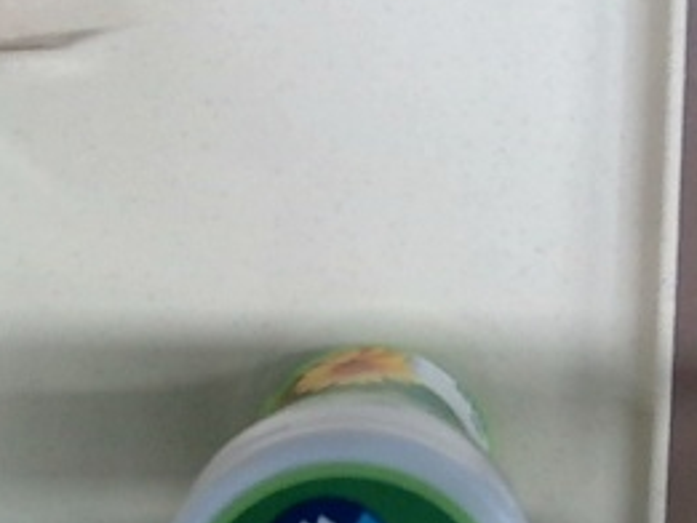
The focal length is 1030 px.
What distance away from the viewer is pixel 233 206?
217 mm

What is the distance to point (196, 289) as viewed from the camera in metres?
0.219

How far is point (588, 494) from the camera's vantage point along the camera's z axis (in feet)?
0.708

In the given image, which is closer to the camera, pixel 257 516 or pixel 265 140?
pixel 257 516

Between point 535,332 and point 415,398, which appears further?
point 535,332

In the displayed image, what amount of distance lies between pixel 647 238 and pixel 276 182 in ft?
0.256

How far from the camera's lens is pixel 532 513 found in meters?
0.217

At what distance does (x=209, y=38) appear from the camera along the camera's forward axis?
215 mm

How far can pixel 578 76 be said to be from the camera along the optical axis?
8.26 inches

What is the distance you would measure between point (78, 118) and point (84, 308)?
0.130 ft

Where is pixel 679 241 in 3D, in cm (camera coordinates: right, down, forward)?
(7.0, -0.4, 21.4)

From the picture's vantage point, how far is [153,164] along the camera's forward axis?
0.714ft

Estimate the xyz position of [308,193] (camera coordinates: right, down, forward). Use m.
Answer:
(-0.008, -0.014, 0.216)

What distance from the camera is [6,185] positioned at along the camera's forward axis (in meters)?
0.219

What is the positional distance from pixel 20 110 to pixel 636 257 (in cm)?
13.2

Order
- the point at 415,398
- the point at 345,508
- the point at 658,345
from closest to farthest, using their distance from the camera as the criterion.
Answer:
the point at 345,508
the point at 415,398
the point at 658,345

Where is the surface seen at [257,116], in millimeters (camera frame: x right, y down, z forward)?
(-19, -30, 215)

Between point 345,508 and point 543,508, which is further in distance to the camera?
point 543,508

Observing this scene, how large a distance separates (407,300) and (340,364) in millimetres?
21

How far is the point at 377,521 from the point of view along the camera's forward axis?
0.134 meters

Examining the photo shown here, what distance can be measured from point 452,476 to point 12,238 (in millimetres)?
125

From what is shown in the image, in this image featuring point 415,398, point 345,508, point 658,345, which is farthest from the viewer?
point 658,345

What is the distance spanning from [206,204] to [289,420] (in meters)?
0.085
